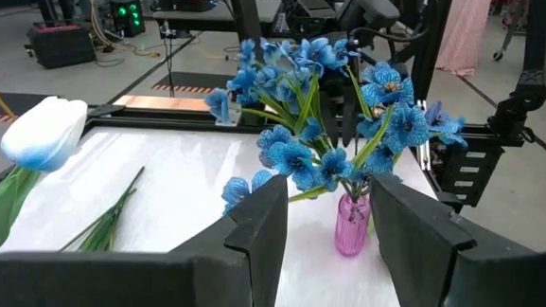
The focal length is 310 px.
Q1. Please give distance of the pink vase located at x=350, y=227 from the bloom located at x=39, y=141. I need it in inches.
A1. Roughly 13.6 in.

